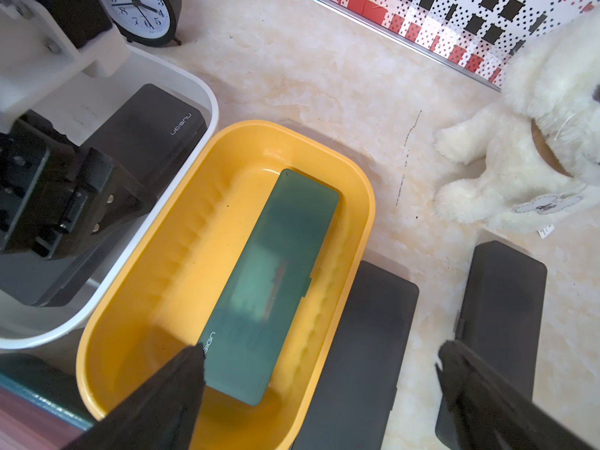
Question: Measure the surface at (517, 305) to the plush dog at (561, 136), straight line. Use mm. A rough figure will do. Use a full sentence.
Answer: The 3D distance between the surface at (517, 305) and the plush dog at (561, 136) comes to 164 mm.

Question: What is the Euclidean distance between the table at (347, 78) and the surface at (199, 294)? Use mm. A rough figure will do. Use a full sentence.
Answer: distance from the table at (347, 78) to the surface at (199, 294) is roughly 322 mm

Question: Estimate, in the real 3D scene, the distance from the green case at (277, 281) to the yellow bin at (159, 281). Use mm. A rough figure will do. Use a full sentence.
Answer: Measured point to point, the green case at (277, 281) and the yellow bin at (159, 281) are 105 mm apart.

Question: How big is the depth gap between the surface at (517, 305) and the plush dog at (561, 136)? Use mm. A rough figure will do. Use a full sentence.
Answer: Relative to the plush dog at (561, 136), the surface at (517, 305) is further back by 79 mm.

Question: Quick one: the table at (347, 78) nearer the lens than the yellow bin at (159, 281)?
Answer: nope

